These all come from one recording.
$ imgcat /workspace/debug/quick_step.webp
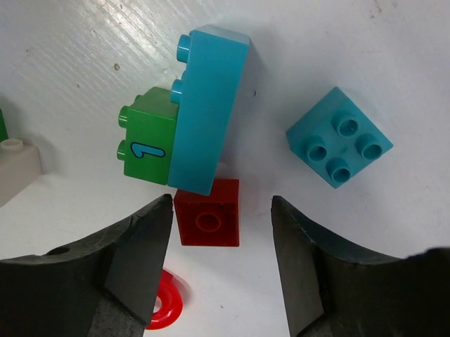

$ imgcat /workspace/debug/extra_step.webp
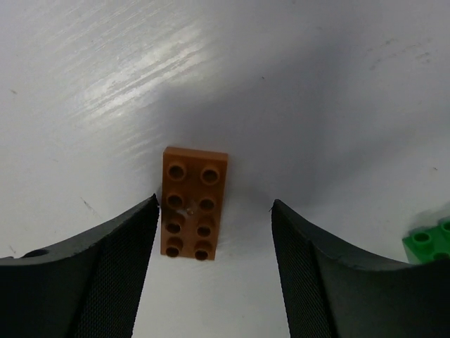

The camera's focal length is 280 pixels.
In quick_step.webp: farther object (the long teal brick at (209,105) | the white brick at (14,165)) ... the white brick
